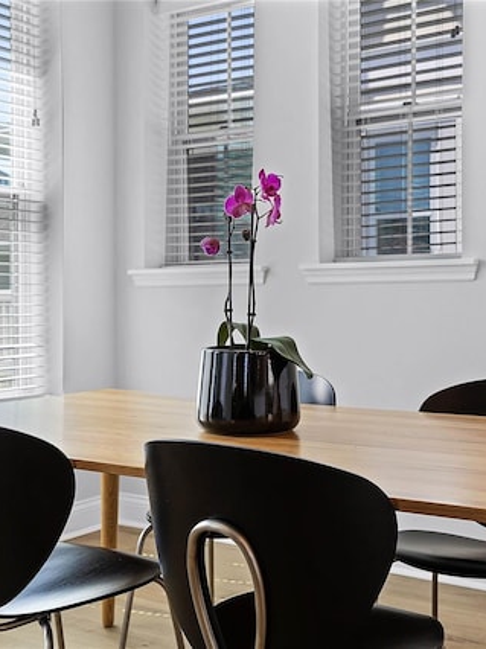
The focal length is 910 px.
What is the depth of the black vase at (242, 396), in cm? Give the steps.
Edges: (196, 390), (298, 390)
Real span ≈ 20.7 cm
Span in the image = 298 − 196 = 102 px
Distance from the camera = focal length × real span / span in the image = 910 × 20.7 / 102 = 184.7 cm
